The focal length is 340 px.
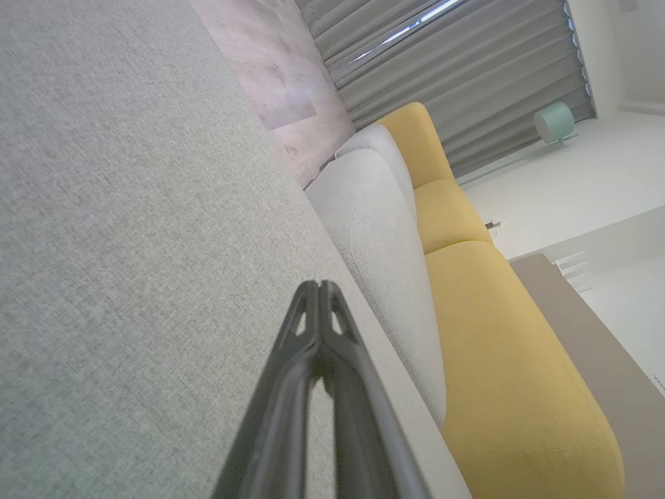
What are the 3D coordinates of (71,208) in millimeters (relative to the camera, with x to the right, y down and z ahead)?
(-109, -17, 134)

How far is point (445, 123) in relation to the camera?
11.296 ft

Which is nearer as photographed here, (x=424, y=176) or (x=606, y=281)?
(x=606, y=281)

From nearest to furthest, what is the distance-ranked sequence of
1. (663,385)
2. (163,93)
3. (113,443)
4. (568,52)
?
(113,443) → (163,93) → (663,385) → (568,52)

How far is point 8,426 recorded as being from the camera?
9.2 centimetres

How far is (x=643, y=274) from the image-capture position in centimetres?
173.8

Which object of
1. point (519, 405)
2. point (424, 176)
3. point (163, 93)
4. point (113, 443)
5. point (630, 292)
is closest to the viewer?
point (113, 443)

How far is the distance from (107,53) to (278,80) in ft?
5.848

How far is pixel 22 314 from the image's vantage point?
0.105 m

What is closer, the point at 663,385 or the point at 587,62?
the point at 663,385

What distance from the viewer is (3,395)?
9.4 cm

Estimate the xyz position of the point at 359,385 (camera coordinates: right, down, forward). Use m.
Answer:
(0.005, 0.027, 0.067)

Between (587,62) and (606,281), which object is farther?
(587,62)

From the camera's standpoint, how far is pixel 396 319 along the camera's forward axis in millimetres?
695

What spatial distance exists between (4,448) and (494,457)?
3.002 ft

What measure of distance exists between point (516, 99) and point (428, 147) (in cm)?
127.6

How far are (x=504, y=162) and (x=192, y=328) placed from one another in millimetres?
3726

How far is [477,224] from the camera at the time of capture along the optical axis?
1.842 m

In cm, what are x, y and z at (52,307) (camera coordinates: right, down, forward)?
(-10.1, 2.1, 11.4)

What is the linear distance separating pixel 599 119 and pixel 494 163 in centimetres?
95.0

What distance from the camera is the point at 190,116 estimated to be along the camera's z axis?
0.782ft

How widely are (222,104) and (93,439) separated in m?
0.268

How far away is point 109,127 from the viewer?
168 mm
